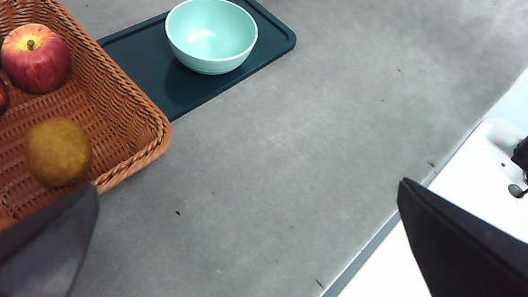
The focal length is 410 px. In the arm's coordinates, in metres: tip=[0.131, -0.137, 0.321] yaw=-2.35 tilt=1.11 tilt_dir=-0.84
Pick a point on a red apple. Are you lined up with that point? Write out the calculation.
Red apple: at (36, 55)
Where the gripper would land if lowered straight down: below the image
Error right in the image: about -0.205 m
Error up in the image: about 0.266 m
Image right, in the arm's axes = (cos(yaw), sin(yaw)) = (cos(-2.35), sin(-2.35)) = (-0.703, -0.711)
Image up, in the arm's axes = (-sin(yaw), cos(yaw)) = (0.711, -0.703)
Move = error right * image right + error up * image up = -0.205 * (-0.703, -0.711) + 0.266 * (0.711, -0.703) = (0.333, -0.041) m
Goal = tip + move = (0.131, -0.137) + (0.333, -0.041) = (0.464, -0.178) m
Distance to move = sqrt(0.333^2 + (-0.041)^2) = 0.336 m
Lined up (within 0.02 m)? 0.336 >= 0.02, so no
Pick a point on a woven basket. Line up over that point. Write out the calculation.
Woven basket: at (127, 121)
Where the gripper would land if lowered straight down: below the image
Error right in the image: about -0.109 m
Error up in the image: about 0.224 m
Image right, in the arm's axes = (cos(yaw), sin(yaw)) = (cos(-2.35), sin(-2.35)) = (-0.703, -0.711)
Image up, in the arm's axes = (-sin(yaw), cos(yaw)) = (0.711, -0.703)
Move = error right * image right + error up * image up = -0.109 * (-0.703, -0.711) + 0.224 * (0.711, -0.703) = (0.236, -0.080) m
Goal = tip + move = (0.131, -0.137) + (0.236, -0.080) = (0.367, -0.217) m
Distance to move = sqrt(0.236^2 + (-0.080)^2) = 0.249 m
Lined up already (within 0.02 m)? 0.249 >= 0.02, so no
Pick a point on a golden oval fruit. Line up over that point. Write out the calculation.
Golden oval fruit: at (59, 150)
Where the gripper would land if lowered straight down: below the image
Error right in the image: about -0.158 m
Error up in the image: about 0.166 m
Image right, in the arm's axes = (cos(yaw), sin(yaw)) = (cos(-2.35), sin(-2.35)) = (-0.703, -0.711)
Image up, in the arm's axes = (-sin(yaw), cos(yaw)) = (0.711, -0.703)
Move = error right * image right + error up * image up = -0.158 * (-0.703, -0.711) + 0.166 * (0.711, -0.703) = (0.229, -0.004) m
Goal = tip + move = (0.131, -0.137) + (0.229, -0.004) = (0.360, -0.141) m
Distance to move = sqrt(0.229^2 + (-0.004)^2) = 0.229 m
Lined up already (within 0.02 m)? 0.229 >= 0.02, so no
